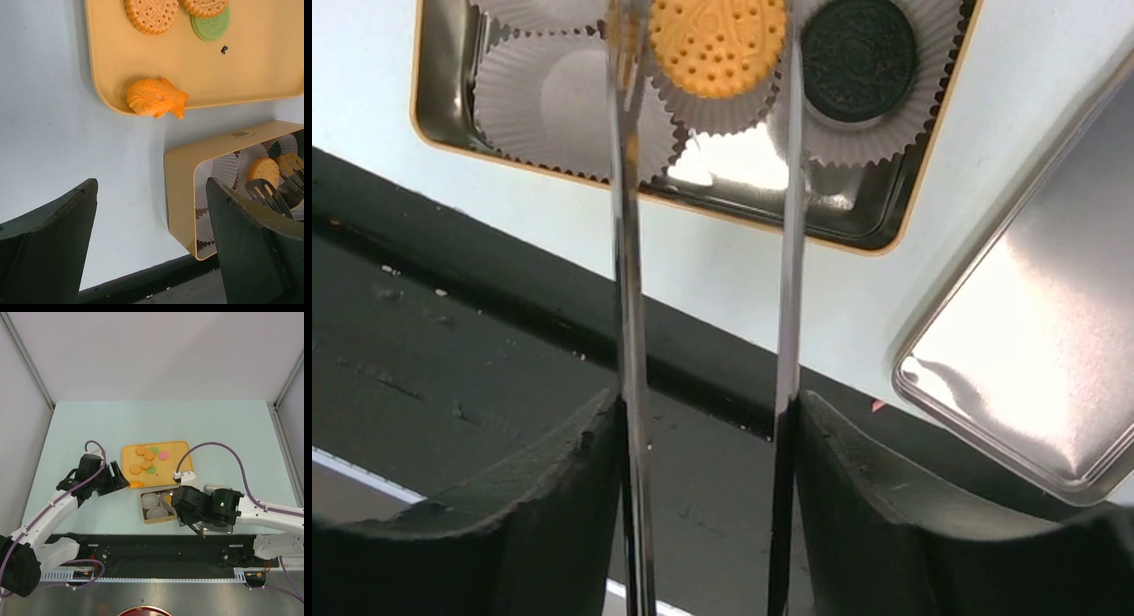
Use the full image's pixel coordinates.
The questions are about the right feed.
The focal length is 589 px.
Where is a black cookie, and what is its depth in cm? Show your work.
Pixel: (857, 36)
Edge pixels: (804, 61), (916, 53)
Size in the image = sqrt((916 - 804)^2 + (61 - 53)^2) = 112 px
Actual size ≈ 4.2 cm
Depth = focal length * actual size / size in the image = 589 * 4.2 / 112 = 22.1 cm
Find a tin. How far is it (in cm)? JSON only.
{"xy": [887, 241], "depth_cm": 21.4}
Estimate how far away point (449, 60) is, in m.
0.227
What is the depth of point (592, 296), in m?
0.287
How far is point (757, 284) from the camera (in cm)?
27.2
